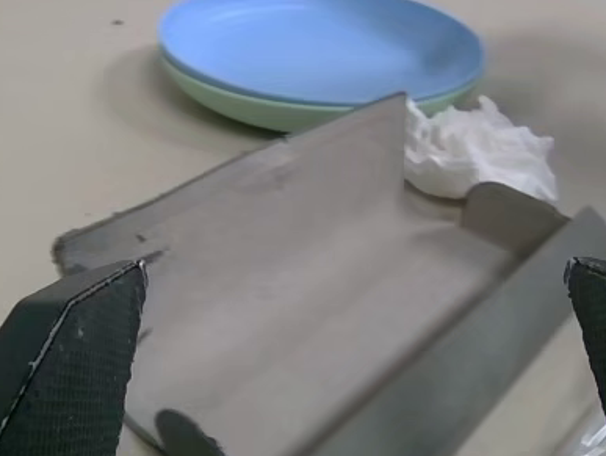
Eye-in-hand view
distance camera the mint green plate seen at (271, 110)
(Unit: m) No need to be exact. 0.31 metres
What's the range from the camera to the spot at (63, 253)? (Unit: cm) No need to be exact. 14 centimetres
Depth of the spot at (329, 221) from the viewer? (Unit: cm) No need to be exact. 23 centimetres
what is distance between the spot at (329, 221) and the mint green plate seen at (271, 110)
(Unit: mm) 98 millimetres
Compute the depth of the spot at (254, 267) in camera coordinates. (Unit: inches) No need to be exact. 8 inches
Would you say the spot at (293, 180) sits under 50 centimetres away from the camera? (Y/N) Y
